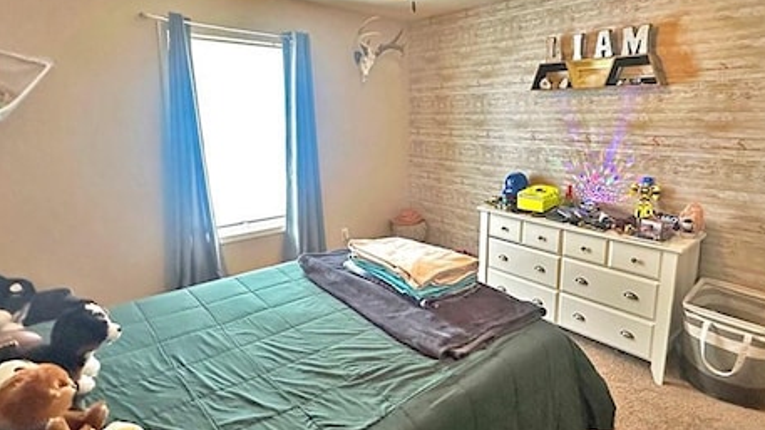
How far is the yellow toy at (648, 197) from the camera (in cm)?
267.4
